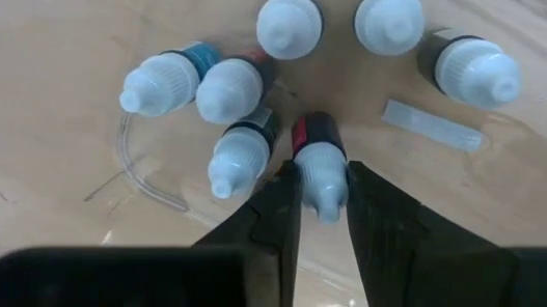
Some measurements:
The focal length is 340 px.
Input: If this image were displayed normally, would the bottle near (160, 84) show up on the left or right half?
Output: left
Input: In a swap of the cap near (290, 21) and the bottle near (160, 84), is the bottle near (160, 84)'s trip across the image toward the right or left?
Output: right
